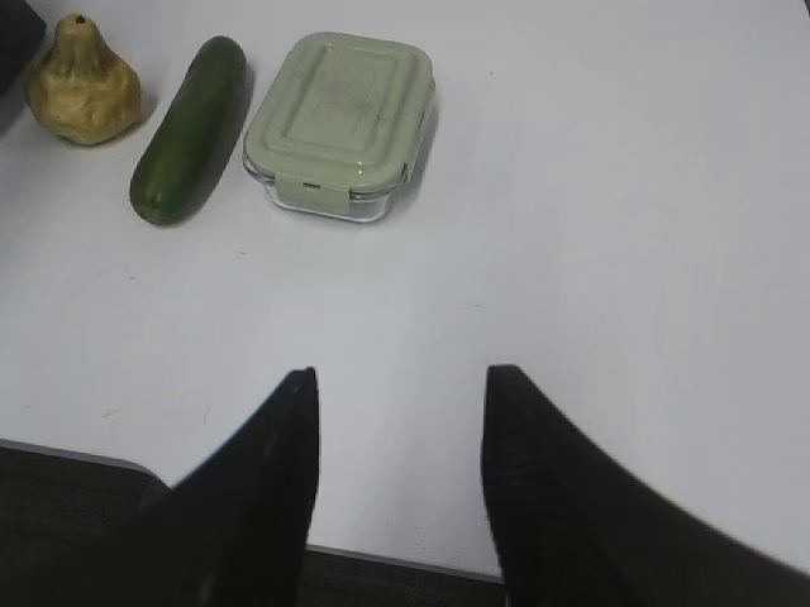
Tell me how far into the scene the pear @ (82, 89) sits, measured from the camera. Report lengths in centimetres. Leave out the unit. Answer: 41.5
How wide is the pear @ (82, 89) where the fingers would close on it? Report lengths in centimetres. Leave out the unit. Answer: 6.9
